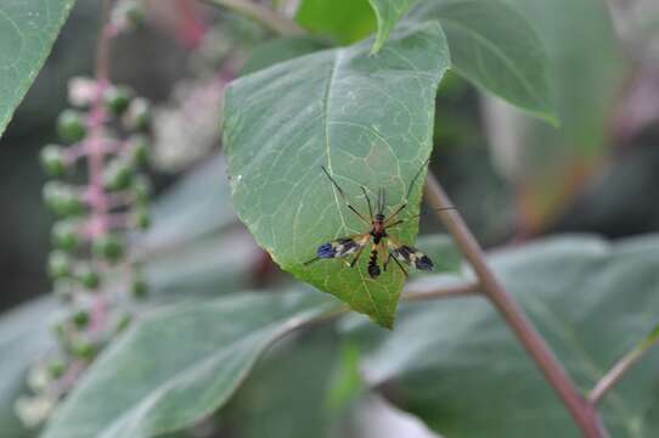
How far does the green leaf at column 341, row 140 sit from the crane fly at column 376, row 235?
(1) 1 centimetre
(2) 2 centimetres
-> (2)
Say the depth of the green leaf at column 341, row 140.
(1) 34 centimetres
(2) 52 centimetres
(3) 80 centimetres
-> (1)
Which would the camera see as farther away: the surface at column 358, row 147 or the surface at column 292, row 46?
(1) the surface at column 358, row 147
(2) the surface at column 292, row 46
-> (2)
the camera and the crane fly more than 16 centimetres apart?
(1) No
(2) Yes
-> (2)
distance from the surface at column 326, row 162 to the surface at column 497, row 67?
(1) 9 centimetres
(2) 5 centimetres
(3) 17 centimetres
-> (1)
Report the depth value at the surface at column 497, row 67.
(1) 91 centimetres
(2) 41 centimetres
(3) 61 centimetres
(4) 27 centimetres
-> (2)
